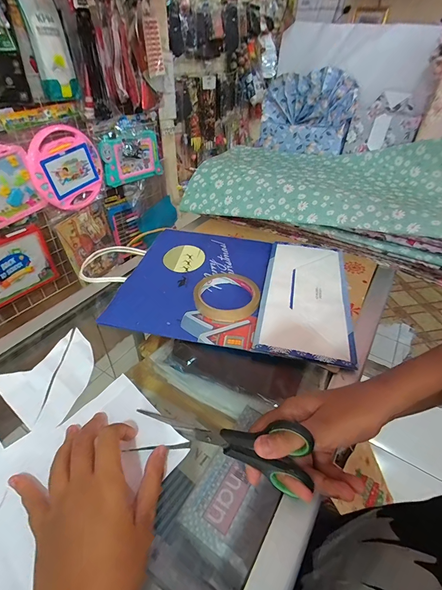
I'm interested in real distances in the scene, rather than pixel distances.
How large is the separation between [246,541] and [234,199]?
0.51 meters

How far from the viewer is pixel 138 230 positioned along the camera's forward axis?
4.771 ft

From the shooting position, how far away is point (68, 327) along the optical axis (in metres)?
0.50

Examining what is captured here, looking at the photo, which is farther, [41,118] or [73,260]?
[73,260]

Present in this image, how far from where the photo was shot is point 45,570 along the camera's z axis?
191 millimetres

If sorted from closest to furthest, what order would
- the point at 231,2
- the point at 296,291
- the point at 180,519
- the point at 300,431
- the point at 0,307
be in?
the point at 300,431 < the point at 180,519 < the point at 296,291 < the point at 0,307 < the point at 231,2

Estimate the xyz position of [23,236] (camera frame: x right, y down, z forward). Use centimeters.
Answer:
(-70.0, -20.9, 106.3)

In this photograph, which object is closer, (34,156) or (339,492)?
(339,492)

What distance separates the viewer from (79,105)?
102.4cm

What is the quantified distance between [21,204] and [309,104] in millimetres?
932

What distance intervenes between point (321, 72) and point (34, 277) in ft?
3.72

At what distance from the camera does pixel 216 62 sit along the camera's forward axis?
5.880 ft

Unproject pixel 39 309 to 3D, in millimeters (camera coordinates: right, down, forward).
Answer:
(-745, 61, 1231)

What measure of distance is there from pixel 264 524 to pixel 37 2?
1.28 meters

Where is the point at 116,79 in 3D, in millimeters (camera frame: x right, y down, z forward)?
(-369, -762, 1054)

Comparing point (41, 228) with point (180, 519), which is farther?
point (41, 228)

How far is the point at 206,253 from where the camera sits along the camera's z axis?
0.52 metres

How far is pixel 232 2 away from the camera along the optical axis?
5.107 feet

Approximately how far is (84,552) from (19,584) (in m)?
0.07

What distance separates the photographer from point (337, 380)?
13.17 inches

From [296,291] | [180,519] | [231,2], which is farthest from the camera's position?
[231,2]

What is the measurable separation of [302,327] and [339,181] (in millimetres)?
349

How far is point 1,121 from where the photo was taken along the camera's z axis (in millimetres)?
878
